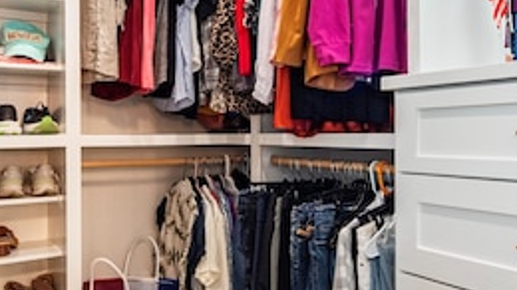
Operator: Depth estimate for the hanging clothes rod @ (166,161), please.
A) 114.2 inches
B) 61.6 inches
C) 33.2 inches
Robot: A)
